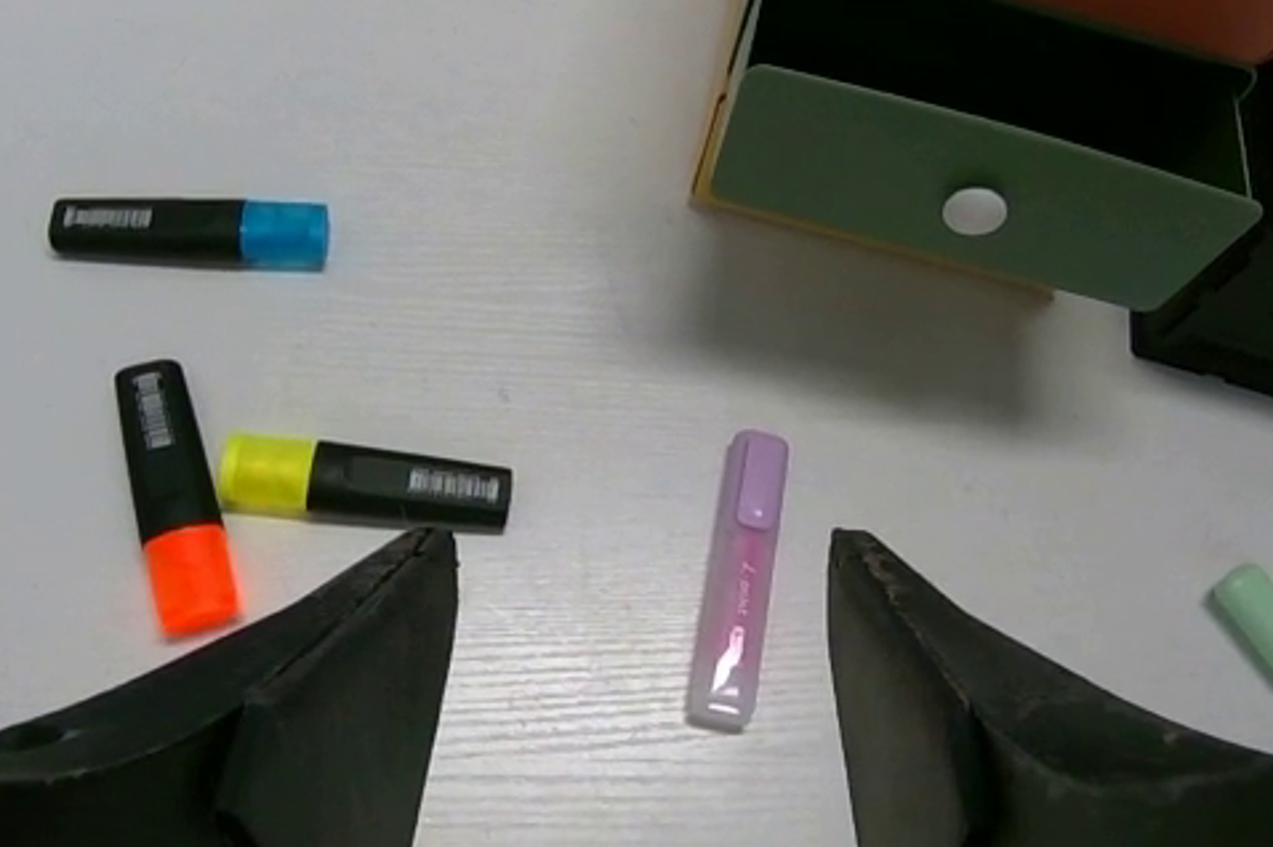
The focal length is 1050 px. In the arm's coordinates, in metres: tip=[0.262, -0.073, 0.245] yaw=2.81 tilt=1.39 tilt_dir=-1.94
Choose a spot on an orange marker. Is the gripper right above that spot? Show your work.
Orange marker: at (177, 510)
Spot straight below the gripper: (509, 814)
Offset right in the image ≈ -0.125 m
Offset up in the image ≈ 0.095 m
Image right, in the arm's axes = (cos(yaw), sin(yaw)) = (cos(2.81), sin(2.81)) = (-0.946, 0.326)
Image up, in the arm's axes = (-sin(yaw), cos(yaw)) = (-0.326, -0.946)
Move = offset right × image right + offset up × image up = -0.125 × (-0.946, 0.326) + 0.095 × (-0.326, -0.946) = (0.087, -0.131) m
Goal = tip + move = (0.262, -0.073) + (0.087, -0.131) = (0.349, -0.204) m
Distance to move = √(0.087² + (-0.131)²) = 0.157 m
Lined up (within 0.02 m)? 0.157 ≥ 0.02, so no
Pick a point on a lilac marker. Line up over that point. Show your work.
Lilac marker: at (757, 462)
Spot straight below the gripper: (509, 814)
Offset right in the image ≈ 0.086 m
Offset up in the image ≈ 0.135 m
Image right, in the arm's axes = (cos(yaw), sin(yaw)) = (cos(2.81), sin(2.81)) = (-0.946, 0.326)
Image up, in the arm's axes = (-sin(yaw), cos(yaw)) = (-0.326, -0.946)
Move = offset right × image right + offset up × image up = 0.086 × (-0.946, 0.326) + 0.135 × (-0.326, -0.946) = (-0.125, -0.100) m
Goal = tip + move = (0.262, -0.073) + (-0.125, -0.100) = (0.137, -0.173) m
Distance to move = √((-0.125)² + (-0.100)²) = 0.160 m
Lined up before moving (within 0.02 m)? 0.160 ≥ 0.02, so no
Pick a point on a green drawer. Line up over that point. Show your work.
Green drawer: at (1141, 123)
Spot straight below the gripper: (509, 814)
Offset right in the image ≈ 0.217 m
Offset up in the image ≈ 0.248 m
Image right, in the arm's axes = (cos(yaw), sin(yaw)) = (cos(2.81), sin(2.81)) = (-0.946, 0.326)
Image up, in the arm's axes = (-sin(yaw), cos(yaw)) = (-0.326, -0.946)
Move = offset right × image right + offset up × image up = 0.217 × (-0.946, 0.326) + 0.248 × (-0.326, -0.946) = (-0.286, -0.164) m
Goal = tip + move = (0.262, -0.073) + (-0.286, -0.164) = (-0.024, -0.237) m
Distance to move = √((-0.286)² + (-0.164)²) = 0.330 m
Lined up before moving (within 0.02 m)? 0.330 ≥ 0.02, so no
